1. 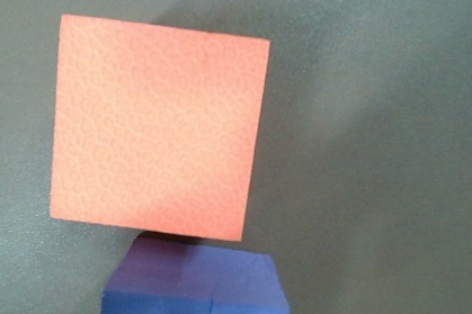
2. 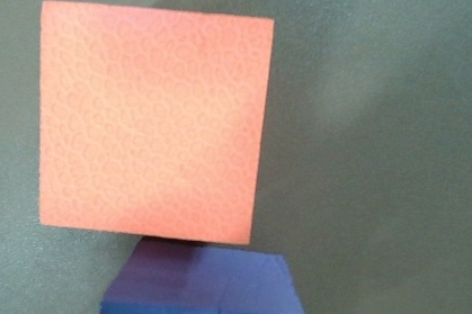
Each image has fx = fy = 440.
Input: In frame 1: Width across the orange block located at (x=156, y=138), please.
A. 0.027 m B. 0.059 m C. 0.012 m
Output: B.
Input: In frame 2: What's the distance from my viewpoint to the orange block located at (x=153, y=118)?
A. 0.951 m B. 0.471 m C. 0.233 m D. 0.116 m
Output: D.
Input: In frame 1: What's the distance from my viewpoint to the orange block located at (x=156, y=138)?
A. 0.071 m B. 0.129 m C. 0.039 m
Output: B.
